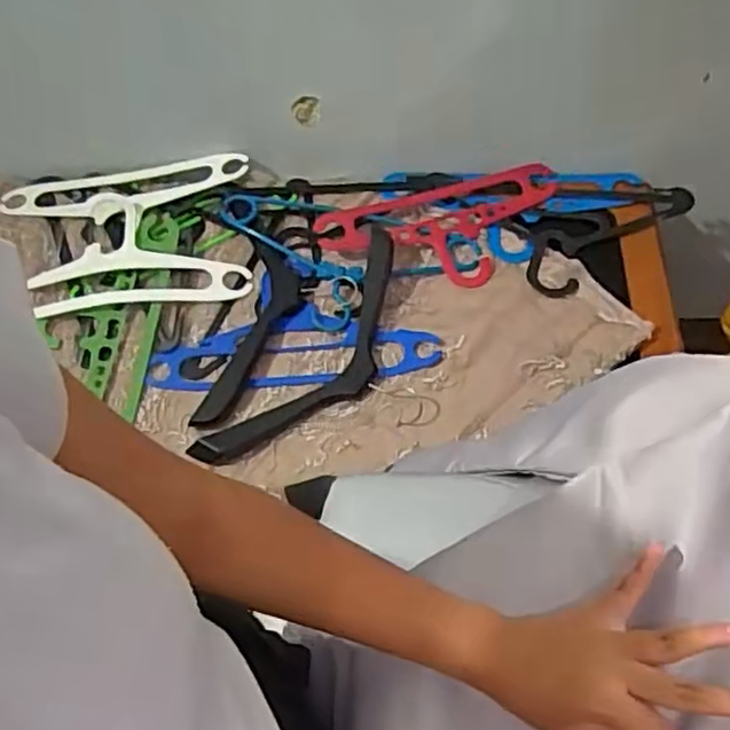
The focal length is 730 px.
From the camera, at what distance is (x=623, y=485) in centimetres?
45.0

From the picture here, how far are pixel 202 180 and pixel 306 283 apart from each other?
25.2cm

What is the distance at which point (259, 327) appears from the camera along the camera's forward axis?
3.332ft

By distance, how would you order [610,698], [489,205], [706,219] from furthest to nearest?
[706,219] > [489,205] > [610,698]

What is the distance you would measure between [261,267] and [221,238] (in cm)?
8.5

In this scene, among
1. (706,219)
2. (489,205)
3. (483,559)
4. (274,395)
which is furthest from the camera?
(706,219)

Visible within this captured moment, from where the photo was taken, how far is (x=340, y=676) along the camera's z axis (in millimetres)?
477

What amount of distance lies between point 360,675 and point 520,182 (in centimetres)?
87.4

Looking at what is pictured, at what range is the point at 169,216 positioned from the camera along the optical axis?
1121mm

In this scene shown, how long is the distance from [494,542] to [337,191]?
787 mm

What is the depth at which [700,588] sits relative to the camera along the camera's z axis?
41.9cm

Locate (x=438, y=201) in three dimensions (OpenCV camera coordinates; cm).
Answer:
(11.0, -24.5, 112.7)

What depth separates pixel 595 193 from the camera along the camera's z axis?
1.138m

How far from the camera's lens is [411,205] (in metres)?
1.109

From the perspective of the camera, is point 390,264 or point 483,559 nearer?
point 483,559

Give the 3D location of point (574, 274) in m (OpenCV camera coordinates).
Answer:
(0.294, -0.125, 1.046)

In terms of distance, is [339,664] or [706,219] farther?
[706,219]

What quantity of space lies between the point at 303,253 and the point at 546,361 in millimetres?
381

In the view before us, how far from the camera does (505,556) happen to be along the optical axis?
463mm

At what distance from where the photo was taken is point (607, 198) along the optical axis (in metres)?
1.130

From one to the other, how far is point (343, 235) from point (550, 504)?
68.0 centimetres

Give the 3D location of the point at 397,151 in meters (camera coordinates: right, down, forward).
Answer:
(0.050, -0.335, 1.186)

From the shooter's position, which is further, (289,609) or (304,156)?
(304,156)
